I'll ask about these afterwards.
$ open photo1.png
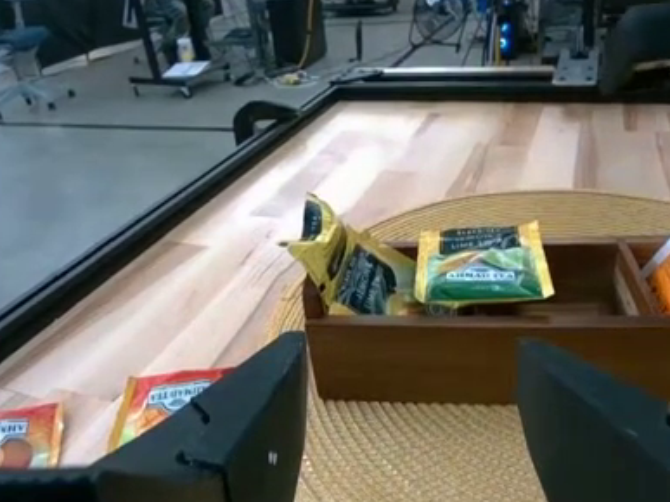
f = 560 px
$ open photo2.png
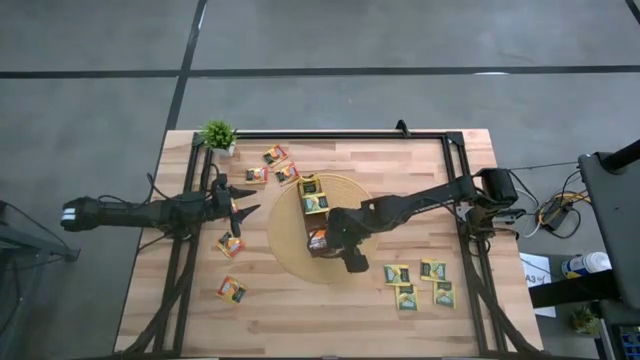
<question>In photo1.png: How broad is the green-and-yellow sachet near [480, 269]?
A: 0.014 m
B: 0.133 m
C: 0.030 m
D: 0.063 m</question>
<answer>D</answer>
